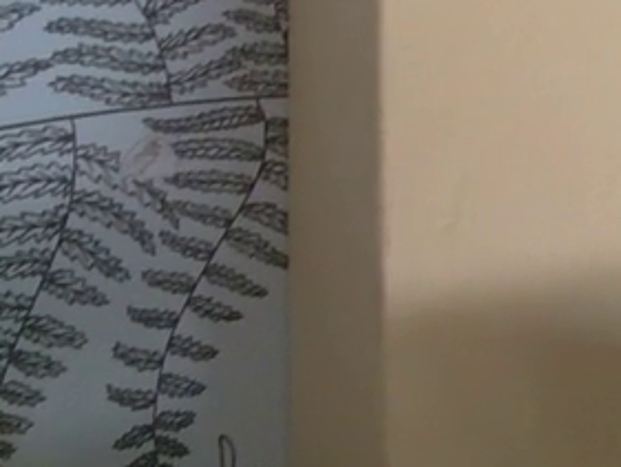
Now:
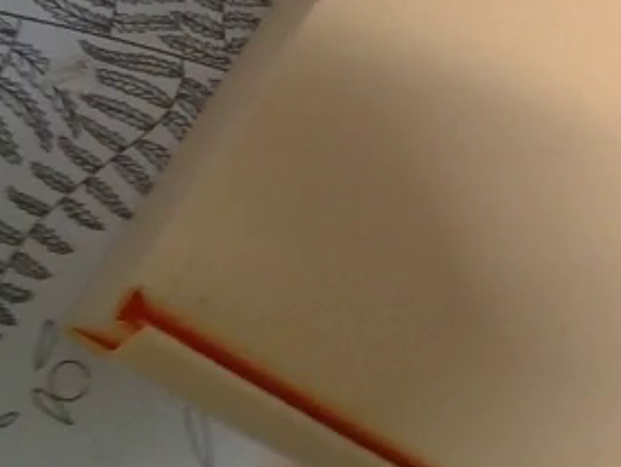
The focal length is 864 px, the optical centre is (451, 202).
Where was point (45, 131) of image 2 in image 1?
[143, 233]
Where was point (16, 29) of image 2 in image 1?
[72, 132]
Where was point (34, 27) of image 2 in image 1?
[90, 123]
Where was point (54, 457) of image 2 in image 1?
out of view
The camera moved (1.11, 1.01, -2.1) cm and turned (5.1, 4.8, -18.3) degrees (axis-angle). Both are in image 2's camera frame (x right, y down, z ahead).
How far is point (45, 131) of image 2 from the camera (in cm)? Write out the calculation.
Same point in image 1: (143, 233)
Lens distortion: small
Without the rotation = (143, 233) rotated by (-5.1, -4.8, 18.3) degrees = (53, 198)
Disparity in y = 198 - 131 = 67 px
Pixels from centre = 198 - 202 = -4 px
Depth = (focal length * move down - pixels from centre * move ahead) / disparity = (864 * 1.01 - (-4) * (-2.1)) / 67 = (872.64 - 8.4) / 67 = 864.24 / 67 = 12.9 cm
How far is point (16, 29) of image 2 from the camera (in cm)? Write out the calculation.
Same point in image 1: (72, 132)
Lens distortion: small
Without the rotation = (72, 132) rotated by (-5.1, -4.8, 18.3) degrees = (18, 76)
Disparity in y = 76 - 29 = 47 px
Pixels from centre = 76 - 202 = -126 px
Depth = (focal length * move down - pixels from centre * move ahead) / disparity = (864 * 1.01 - (-126) * (-2.1)) / 47 = (872.64 - 264.6) / 47 = 608.04 / 47 = 12.9 cm
